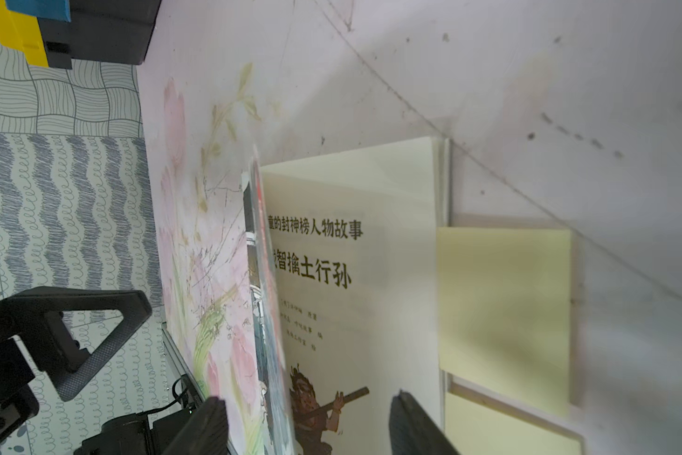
(1) If the left side of the image is trimmed away right up to the gripper, is the yellow sticky note at (x=504, y=317) removed?
A) yes
B) no
Solution: B
(2) Which way would you flick the yellow sticky note at (x=504, y=317), left or right from the camera's view, to shrink its gap to the title page at (x=351, y=273)?
A) left
B) right
Solution: A
(3) Imagine walking toward the camera from a point far beyond both objects along its line of sight. Which would you reach second, the title page at (x=351, y=273) or the yellow sticky note at (x=504, y=317)?
A) the yellow sticky note
B) the title page
Solution: A
